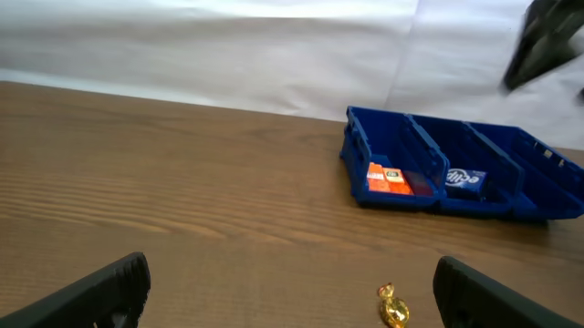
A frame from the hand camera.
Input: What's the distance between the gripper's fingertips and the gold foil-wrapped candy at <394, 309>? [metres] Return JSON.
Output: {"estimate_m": 0.214}
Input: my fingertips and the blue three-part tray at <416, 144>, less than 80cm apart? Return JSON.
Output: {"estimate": true}
